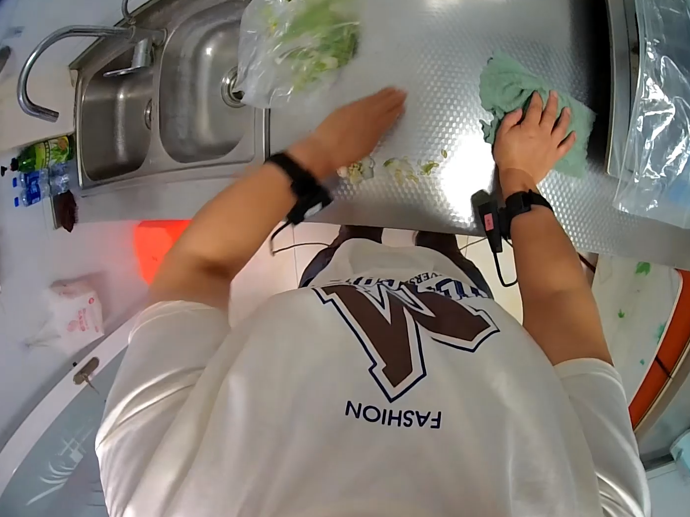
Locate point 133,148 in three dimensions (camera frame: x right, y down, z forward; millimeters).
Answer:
(-700, -366, 768)

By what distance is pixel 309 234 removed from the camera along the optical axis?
4.407 ft

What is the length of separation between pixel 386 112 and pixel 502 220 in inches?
8.82

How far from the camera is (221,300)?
310 millimetres

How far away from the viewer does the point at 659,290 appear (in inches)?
19.81

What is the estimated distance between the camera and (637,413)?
51.2 centimetres

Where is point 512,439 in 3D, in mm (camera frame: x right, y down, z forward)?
(102, 113, 143)

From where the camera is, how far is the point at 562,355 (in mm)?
200

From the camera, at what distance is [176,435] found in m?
0.143

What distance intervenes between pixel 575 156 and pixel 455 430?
1.454 ft

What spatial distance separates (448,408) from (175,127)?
0.694 m

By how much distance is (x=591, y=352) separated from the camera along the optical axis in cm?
18.9

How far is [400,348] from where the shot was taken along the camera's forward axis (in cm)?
21.0

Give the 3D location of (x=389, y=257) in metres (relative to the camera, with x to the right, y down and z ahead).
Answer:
(0.065, -0.002, 0.442)

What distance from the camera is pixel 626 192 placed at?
0.281m

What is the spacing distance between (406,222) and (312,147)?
288 millimetres
